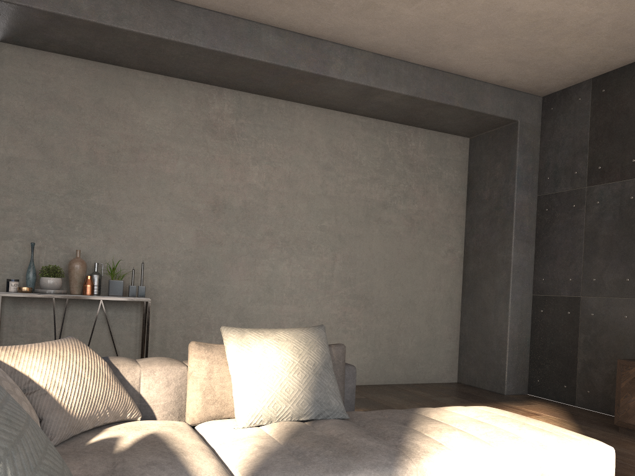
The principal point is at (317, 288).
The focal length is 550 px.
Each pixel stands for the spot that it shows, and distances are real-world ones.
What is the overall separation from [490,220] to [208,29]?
3359mm

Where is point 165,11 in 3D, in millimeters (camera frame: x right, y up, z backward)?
(-1122, 2048, -4051)

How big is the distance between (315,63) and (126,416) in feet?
11.3

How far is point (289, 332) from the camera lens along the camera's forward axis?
2.58 m

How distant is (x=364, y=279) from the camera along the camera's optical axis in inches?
222

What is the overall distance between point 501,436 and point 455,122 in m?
4.10

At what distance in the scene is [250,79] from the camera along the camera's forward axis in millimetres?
4753

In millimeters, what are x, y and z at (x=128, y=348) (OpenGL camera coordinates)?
(-1622, -518, -4688)

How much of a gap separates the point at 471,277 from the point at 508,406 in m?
1.61

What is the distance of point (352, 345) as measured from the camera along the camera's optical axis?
220 inches

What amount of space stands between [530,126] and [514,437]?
4154 millimetres

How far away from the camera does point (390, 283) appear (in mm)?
5765

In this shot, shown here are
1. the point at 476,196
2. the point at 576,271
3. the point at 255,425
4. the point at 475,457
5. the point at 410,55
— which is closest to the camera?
the point at 475,457

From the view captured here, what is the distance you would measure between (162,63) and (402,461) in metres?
3.87

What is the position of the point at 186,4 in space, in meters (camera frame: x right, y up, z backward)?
(-0.98, 2.13, -4.11)

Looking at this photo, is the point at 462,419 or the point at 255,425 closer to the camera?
the point at 255,425

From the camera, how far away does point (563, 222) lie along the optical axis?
5294 millimetres

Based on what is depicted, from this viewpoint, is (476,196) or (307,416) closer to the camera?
(307,416)

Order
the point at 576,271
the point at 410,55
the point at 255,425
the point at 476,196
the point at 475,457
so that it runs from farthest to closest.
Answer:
1. the point at 476,196
2. the point at 576,271
3. the point at 410,55
4. the point at 255,425
5. the point at 475,457

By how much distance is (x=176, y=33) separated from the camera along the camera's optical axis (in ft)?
13.4

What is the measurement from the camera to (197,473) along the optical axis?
174 cm

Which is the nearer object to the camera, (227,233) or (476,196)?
(227,233)

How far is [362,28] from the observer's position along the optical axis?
4356mm
